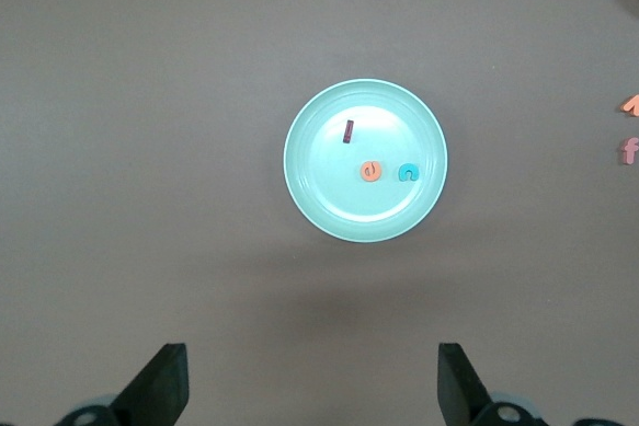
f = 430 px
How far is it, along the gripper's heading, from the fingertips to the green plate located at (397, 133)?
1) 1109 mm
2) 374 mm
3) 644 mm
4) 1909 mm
2)
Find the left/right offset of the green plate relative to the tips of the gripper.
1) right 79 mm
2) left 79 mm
1)
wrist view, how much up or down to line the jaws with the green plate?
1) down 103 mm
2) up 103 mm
2)
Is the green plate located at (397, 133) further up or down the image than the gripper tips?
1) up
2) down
1)
